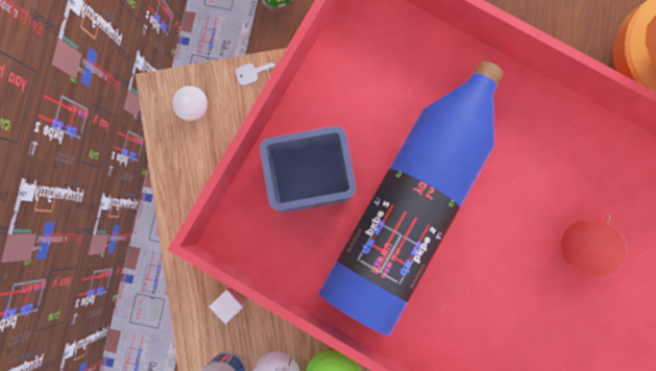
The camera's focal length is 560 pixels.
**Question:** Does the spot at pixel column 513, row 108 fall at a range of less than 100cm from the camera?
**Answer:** Yes.

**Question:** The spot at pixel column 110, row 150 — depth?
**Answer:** 112.3cm.

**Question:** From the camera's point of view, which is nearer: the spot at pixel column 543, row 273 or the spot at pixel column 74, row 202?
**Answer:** The spot at pixel column 543, row 273.

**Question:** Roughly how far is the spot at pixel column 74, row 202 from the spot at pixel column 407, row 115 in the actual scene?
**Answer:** 66.4cm.

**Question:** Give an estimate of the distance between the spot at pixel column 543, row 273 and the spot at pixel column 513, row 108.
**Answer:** 19.5cm.

